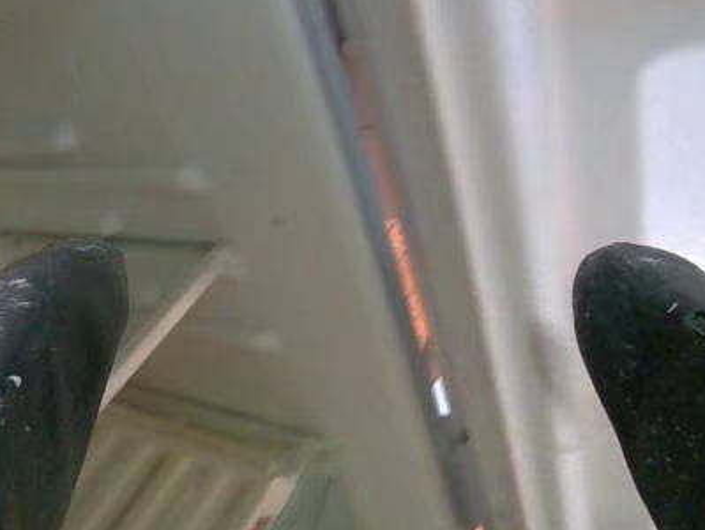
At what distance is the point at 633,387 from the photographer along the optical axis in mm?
89

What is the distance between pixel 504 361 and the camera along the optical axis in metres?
0.346

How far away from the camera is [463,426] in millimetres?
430

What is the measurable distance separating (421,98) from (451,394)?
0.678ft

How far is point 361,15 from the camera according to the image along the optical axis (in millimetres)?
265

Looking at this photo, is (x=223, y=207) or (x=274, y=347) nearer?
(x=223, y=207)

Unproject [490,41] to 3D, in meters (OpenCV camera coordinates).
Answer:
(0.040, -0.065, 0.210)

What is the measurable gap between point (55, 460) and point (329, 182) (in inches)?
10.76

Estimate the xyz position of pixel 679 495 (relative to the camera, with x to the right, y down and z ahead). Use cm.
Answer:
(3.5, 2.5, 8.1)

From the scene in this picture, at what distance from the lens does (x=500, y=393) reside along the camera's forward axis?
14.55 inches

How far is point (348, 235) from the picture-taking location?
0.360 metres

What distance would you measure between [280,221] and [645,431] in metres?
0.295

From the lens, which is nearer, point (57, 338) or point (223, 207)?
point (57, 338)

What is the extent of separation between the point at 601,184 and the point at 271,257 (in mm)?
174

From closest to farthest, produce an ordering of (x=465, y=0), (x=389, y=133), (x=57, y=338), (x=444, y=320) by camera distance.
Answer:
(x=57, y=338) < (x=465, y=0) < (x=389, y=133) < (x=444, y=320)

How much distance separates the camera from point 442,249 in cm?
32.3

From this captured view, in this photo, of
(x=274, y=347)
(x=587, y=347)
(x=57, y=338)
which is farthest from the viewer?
(x=274, y=347)

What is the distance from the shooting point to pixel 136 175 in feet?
1.276

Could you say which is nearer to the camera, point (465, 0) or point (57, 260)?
point (57, 260)

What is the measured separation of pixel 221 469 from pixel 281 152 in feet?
0.835

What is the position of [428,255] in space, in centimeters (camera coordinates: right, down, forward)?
(3.4, -0.5, 33.4)

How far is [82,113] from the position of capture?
0.373m
